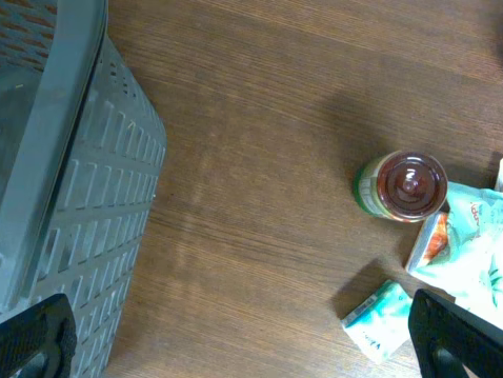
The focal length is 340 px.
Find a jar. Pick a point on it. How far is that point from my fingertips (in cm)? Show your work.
Where the fingertips would meet: pixel (240, 311), depth ≈ 9.5 cm
Jar: pixel (409, 184), depth ≈ 31.2 cm
Ahead = object depth - fingertip depth = 31.2 - 9.5 = 21.7 cm
Right of the fingertips ≈ 15.3 cm
Down from the fingertips ≈ -3.9 cm
Straight-line distance = √(ahead² + right² + down²) = √(21.7² + 15.3² + (-3.9)²) = 26.8 cm
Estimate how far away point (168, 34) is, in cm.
41.4
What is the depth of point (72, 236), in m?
0.193
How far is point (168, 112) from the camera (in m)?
0.410
